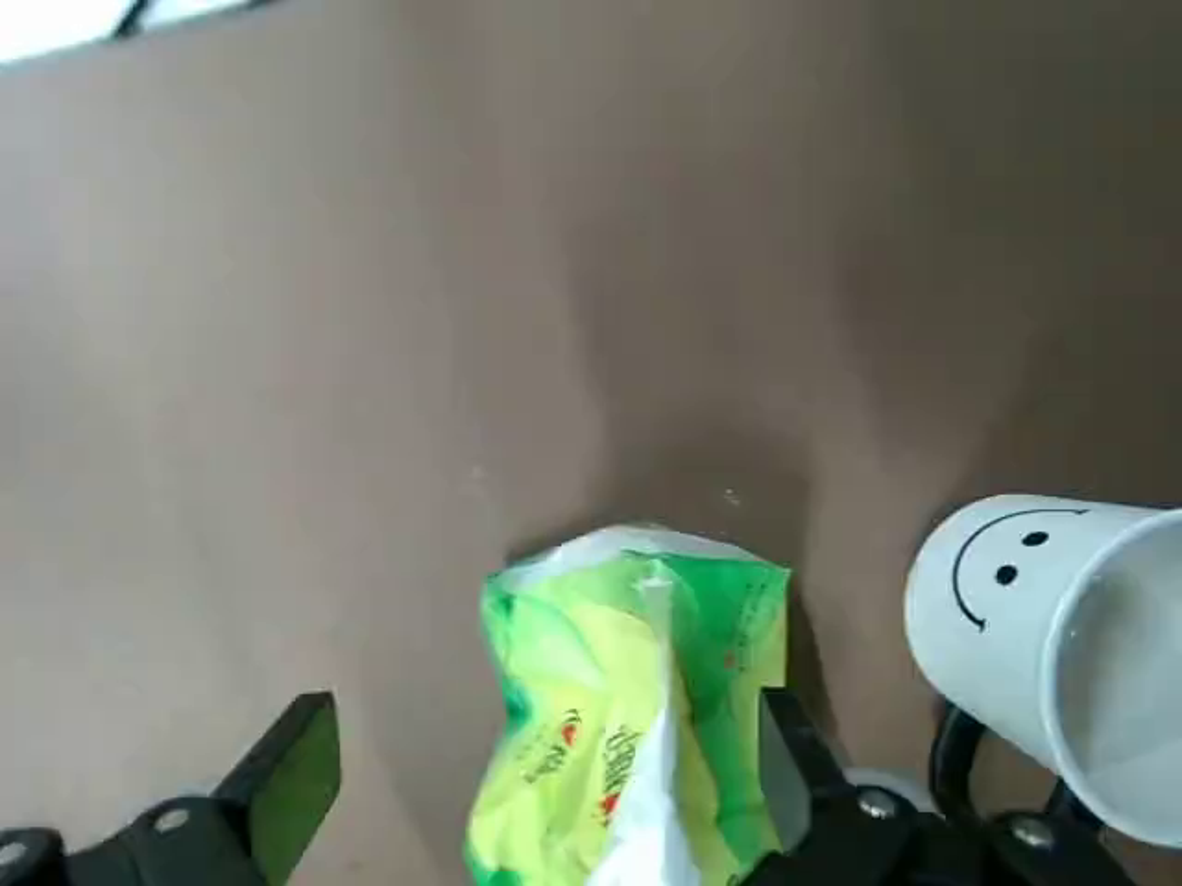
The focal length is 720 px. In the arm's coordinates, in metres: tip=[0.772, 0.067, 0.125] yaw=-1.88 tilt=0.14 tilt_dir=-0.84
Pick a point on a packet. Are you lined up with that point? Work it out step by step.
Packet: at (638, 702)
Spot straight below the gripper: (552, 627)
Error right in the image ≈ 0.023 m
Error up in the image ≈ -0.016 m
Image right, in the arm's axes = (cos(yaw), sin(yaw)) = (cos(-1.88), sin(-1.88)) = (-0.304, -0.953)
Image up, in the arm's axes = (-sin(yaw), cos(yaw)) = (0.953, -0.304)
Move = error right × image right + error up × image up = 0.023 × (-0.304, -0.953) + (-0.016) × (0.953, -0.304) = (-0.022, -0.017) m
Target = tip + move = (0.772, 0.067) + (-0.022, -0.017) = (0.750, 0.050) m
Distance to move = √((-0.022)² + (-0.017)²) = 0.028 m
Lined up (within 0.02 m)? 0.028 ≥ 0.02, so no
